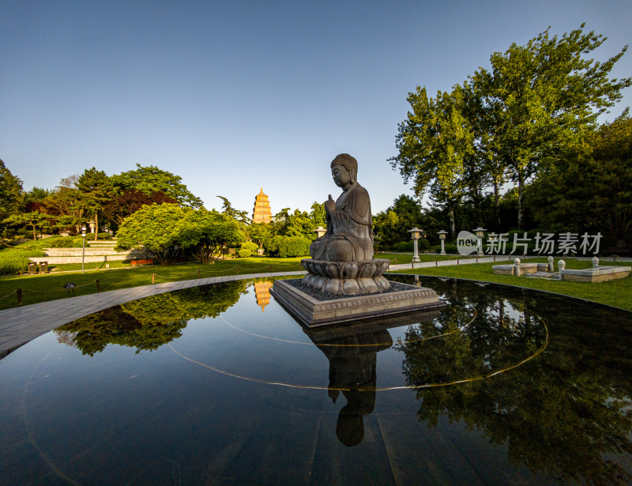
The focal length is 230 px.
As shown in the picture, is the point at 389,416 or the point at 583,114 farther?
the point at 583,114

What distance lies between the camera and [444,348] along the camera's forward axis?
3.32m

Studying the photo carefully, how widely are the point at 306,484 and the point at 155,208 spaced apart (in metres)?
21.3

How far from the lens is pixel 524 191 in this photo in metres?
22.6

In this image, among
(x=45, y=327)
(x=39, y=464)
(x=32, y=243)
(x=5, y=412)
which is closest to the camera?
(x=39, y=464)

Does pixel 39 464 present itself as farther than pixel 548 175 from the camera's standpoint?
No

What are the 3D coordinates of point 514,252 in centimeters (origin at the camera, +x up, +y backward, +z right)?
(-84, -2050, 1768)

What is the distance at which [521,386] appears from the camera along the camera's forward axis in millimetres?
2432

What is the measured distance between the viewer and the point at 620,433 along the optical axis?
1815 millimetres

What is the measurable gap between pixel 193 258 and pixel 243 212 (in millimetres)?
12260

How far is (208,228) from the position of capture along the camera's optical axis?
17.7 m

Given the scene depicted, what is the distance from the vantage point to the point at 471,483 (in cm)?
145

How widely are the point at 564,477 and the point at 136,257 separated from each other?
30.8 metres

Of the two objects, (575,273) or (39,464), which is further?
(575,273)

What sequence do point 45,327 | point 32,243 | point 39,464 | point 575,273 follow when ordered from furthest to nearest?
point 32,243 → point 575,273 → point 45,327 → point 39,464

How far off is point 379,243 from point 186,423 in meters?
31.7

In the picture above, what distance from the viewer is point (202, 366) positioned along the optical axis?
3082 mm

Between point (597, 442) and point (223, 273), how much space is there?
44.9 feet

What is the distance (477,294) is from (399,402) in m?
5.89

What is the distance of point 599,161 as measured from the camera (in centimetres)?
1541

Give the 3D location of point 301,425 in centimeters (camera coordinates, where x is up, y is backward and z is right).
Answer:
(-157, -198, -13)

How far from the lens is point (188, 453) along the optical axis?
1.73 m

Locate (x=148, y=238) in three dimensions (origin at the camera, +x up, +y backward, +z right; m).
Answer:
(0.34, -16.44, -11.98)
